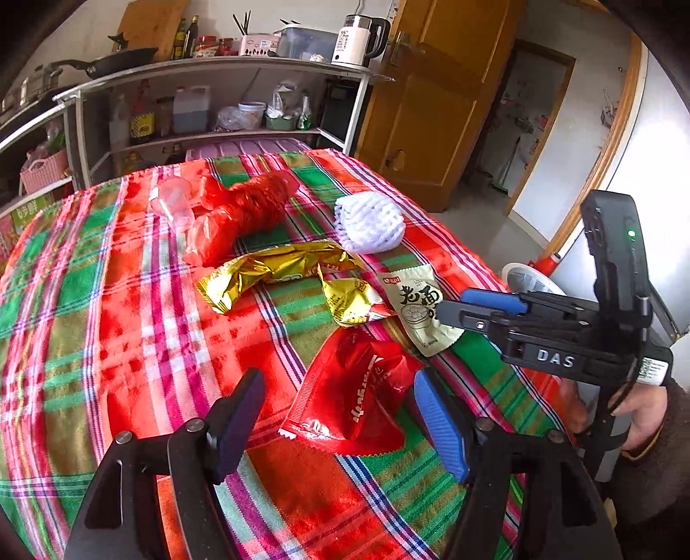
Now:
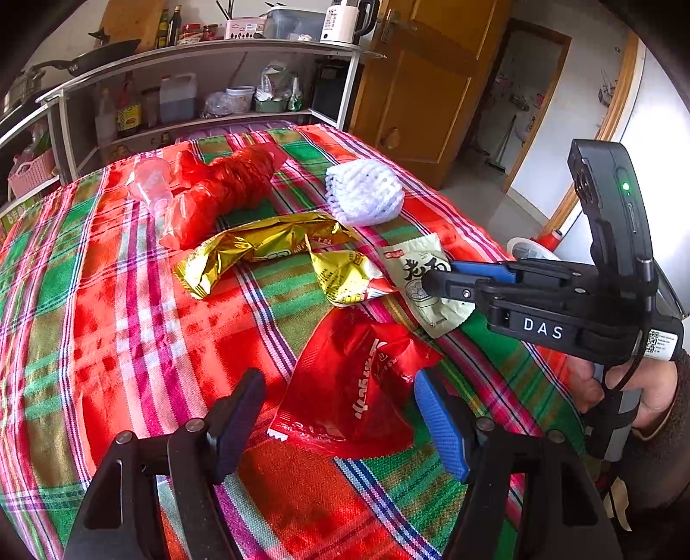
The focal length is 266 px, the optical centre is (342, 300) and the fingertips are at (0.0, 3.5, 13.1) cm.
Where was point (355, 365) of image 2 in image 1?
[355, 377]
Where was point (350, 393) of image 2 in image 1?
[350, 400]
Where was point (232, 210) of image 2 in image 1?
[250, 233]
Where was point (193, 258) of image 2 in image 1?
[216, 277]
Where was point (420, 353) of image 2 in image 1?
[411, 368]
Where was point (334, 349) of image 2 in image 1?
[337, 362]
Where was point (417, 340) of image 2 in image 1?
[410, 357]
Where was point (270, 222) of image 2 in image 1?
[286, 250]
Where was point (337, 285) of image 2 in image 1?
[343, 308]
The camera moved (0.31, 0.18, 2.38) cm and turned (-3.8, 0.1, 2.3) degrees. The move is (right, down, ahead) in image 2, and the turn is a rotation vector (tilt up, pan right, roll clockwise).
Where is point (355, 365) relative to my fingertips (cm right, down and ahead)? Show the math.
Match in image 1: (355, 377)
Lens distortion: small
Corrected for the turn = (355, 377) rotated by (3.8, -0.1, -2.3) degrees = (357, 358)
Shift in y = 358 − 365 = -7 px, too small to triangulate
Depth by eye ≈ 12.1 cm
Right of the camera = (x − centre x) × depth / focal length = (355 − 342) × 12.1 / 266 = 0.6 cm
Down from the camera = (y − centre y) × depth / focal length = (365 − 300) × 12.1 / 266 = 3.0 cm
From the fingertips = (right, down, depth) − fingertips = (0.6, 3.0, 12.1) − (0.0, 3.5, 13.1) = (0.6, -0.5, -1.0) cm
Between the fingers? yes
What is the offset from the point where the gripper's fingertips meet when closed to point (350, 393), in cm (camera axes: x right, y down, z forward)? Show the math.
Match in image 1: (350, 400)
Lens distortion: too large to triangulate
Depth by eye ≈ 11.1 cm
Right of the camera = (x − centre x) × depth / focal length = (350 − 342) × 11.1 / 266 = 0.3 cm
Down from the camera = (y − centre y) × depth / focal length = (393 − 300) × 11.1 / 266 = 3.9 cm
From the fingertips = (right, down, depth) − fingertips = (0.3, 3.9, 11.1) − (0.0, 3.5, 13.1) = (0.3, 0.4, -2.0) cm
Between the fingers? yes
